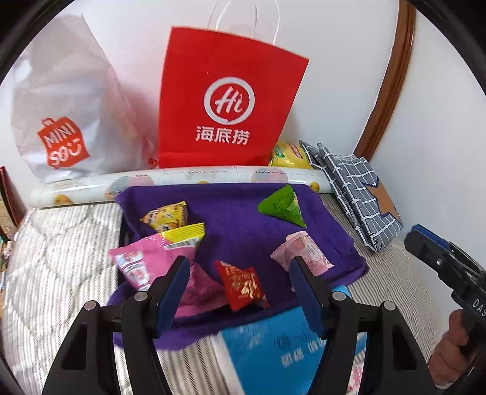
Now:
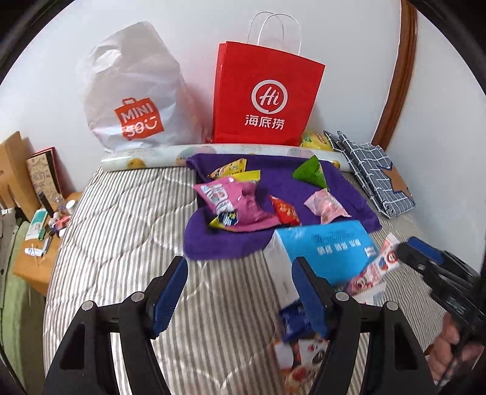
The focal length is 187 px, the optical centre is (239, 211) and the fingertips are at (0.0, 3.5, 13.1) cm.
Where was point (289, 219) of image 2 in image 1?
[245, 301]
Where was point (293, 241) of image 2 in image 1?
[245, 351]
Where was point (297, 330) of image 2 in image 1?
out of view
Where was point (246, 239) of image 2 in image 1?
[185, 331]
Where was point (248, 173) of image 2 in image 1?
[184, 230]
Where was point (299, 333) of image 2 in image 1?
out of view
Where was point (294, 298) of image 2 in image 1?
out of view
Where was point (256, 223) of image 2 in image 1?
[199, 304]
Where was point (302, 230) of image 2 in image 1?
[261, 330]
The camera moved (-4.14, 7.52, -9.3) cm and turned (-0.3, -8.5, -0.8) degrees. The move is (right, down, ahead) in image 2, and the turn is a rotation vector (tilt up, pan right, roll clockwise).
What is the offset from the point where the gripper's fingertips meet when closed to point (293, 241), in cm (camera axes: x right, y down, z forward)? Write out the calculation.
Same point in image 1: (245, 351)
Lens distortion: too large to triangulate
Depth ≈ 20.7 cm
Right of the camera ≈ 6.2 cm
Down from the camera ≈ 3.5 cm
From the fingertips = (right, down, depth) − fingertips = (6.2, 3.5, 20.7) − (0.0, 3.5, 13.1) = (6.2, 0.0, 7.6) cm
Would closing now pinch that exact spot? no
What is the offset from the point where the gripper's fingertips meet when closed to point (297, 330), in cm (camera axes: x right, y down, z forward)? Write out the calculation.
Same point in image 1: out of view, so can't triangulate
Depth ≈ 14.7 cm
Right of the camera ≈ 5.5 cm
Down from the camera ≈ 11.4 cm
From the fingertips = (right, down, depth) − fingertips = (5.5, 11.4, 14.7) − (0.0, 3.5, 13.1) = (5.5, 7.9, 1.6) cm
Would closing now pinch that exact spot? no
